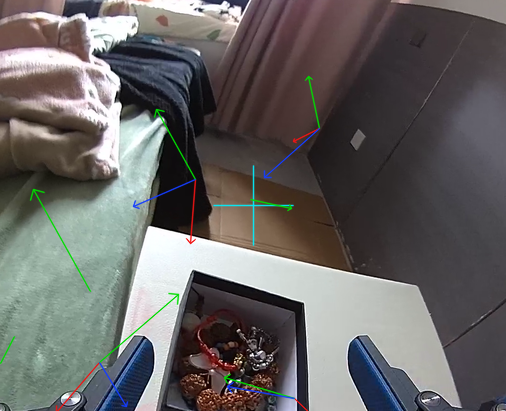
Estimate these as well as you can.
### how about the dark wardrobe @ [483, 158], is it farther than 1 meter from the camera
no

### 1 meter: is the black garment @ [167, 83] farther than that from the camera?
no

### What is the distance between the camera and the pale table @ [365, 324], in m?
0.324

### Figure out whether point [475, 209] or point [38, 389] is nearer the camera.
point [38, 389]

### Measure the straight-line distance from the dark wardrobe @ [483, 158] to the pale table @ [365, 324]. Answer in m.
0.690

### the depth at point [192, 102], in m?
1.005

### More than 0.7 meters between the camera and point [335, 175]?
yes

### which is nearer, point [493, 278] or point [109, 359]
point [109, 359]

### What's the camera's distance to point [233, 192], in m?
1.226

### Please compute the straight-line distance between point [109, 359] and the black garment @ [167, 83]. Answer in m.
0.600

